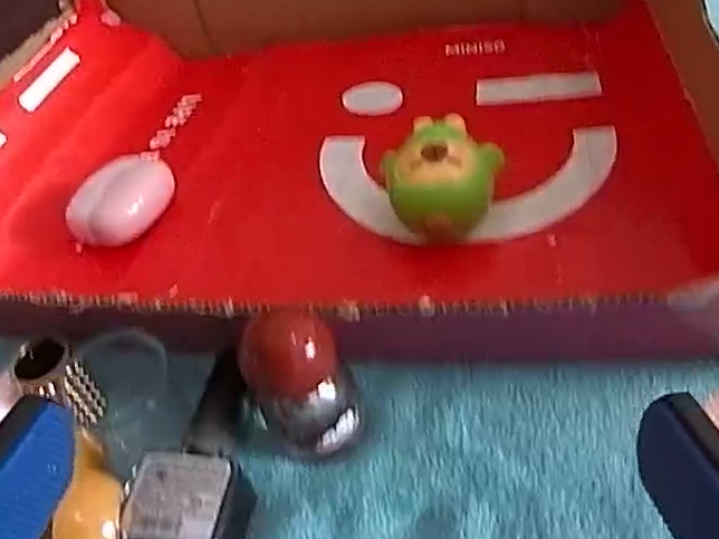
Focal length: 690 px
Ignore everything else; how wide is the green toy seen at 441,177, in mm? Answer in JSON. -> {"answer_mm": 40}
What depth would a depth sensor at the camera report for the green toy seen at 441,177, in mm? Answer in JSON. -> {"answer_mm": 246}
